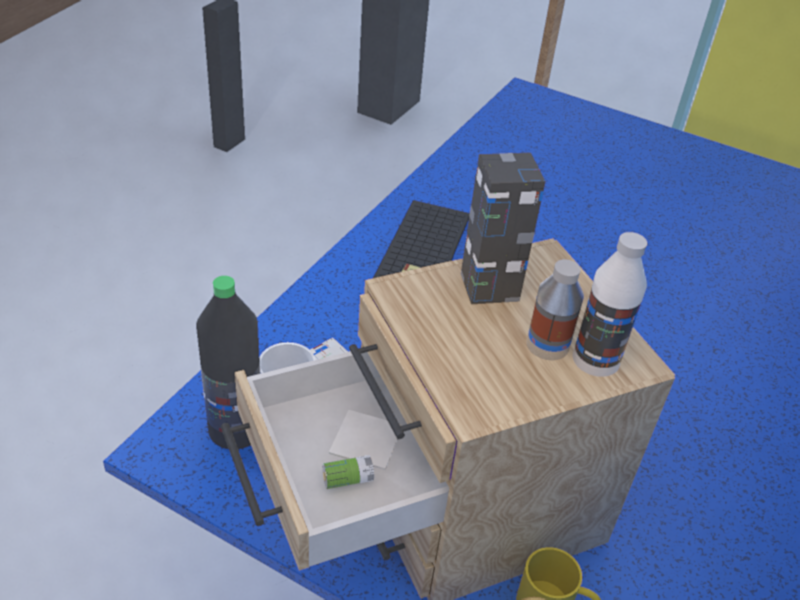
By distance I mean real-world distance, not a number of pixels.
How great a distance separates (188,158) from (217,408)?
2.33m

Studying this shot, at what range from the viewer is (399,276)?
117.7cm

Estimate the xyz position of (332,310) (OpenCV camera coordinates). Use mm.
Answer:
(-127, 20, 1644)

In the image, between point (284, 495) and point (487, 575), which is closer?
point (284, 495)

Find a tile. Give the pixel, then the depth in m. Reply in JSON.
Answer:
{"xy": [364, 439], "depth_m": 1.178}

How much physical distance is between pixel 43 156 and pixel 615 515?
287.7cm

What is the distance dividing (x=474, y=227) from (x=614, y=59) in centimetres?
362.2

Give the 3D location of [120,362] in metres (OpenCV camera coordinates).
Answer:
(-0.839, 0.188, 2.633)

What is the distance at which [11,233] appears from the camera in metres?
3.05

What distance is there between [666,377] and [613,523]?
306 mm

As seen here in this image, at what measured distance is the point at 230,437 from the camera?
111.7 centimetres

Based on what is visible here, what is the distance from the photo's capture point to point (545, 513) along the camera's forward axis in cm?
116.4

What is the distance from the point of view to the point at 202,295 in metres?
2.88

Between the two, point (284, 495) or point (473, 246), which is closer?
point (284, 495)

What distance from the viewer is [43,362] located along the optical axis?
8.565ft

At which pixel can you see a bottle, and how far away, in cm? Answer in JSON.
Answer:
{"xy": [556, 312], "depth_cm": 102.7}

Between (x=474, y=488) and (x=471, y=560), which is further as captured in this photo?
(x=471, y=560)

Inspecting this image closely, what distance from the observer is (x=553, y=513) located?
117.3 centimetres

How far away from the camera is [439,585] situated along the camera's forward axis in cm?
117.4
